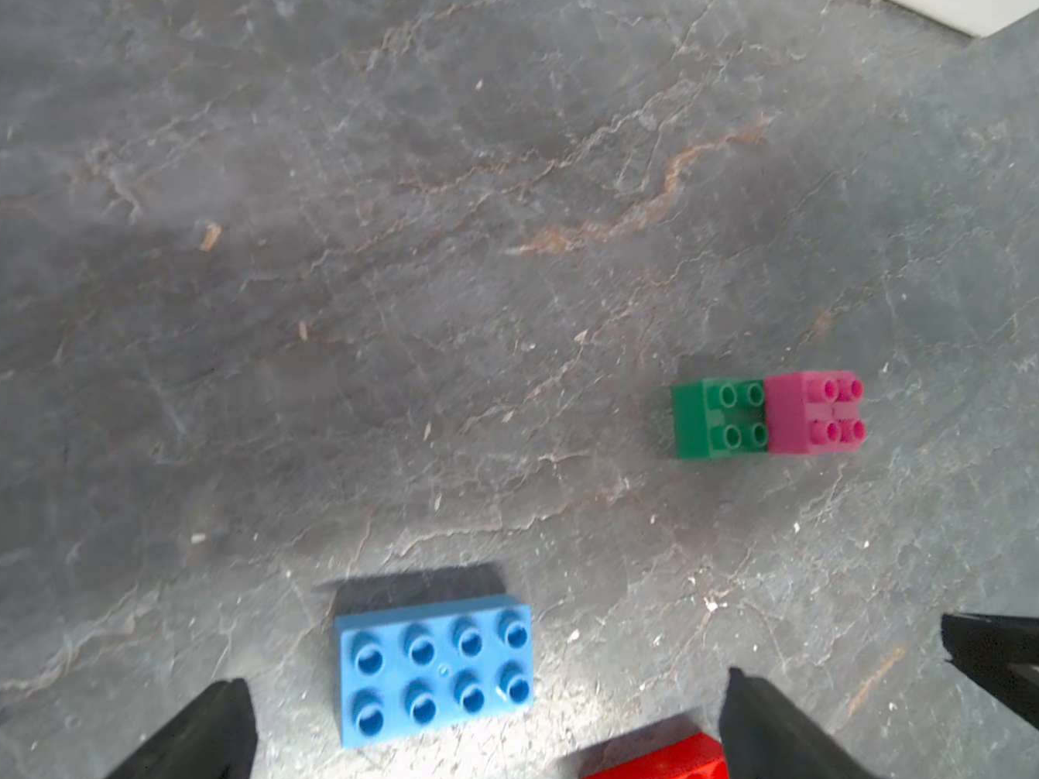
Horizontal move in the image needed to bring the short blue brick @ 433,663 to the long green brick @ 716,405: right.
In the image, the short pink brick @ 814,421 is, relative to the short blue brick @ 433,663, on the right.
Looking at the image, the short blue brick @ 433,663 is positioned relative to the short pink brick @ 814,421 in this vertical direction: down.
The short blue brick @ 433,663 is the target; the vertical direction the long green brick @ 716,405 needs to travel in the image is down.
